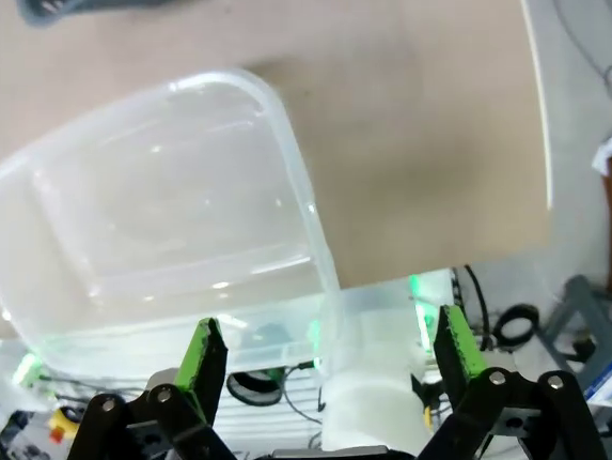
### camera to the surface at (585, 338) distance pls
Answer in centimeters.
It's 132.4 centimeters away.

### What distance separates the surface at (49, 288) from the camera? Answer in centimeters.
Roughly 40.7 centimeters.

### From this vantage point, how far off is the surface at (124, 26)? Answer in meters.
Depth: 0.267 meters.

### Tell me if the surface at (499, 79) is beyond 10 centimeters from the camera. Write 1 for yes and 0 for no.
1

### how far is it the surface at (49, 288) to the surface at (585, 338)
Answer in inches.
~72.0 inches

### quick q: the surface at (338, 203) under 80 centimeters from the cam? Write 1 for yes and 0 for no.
1

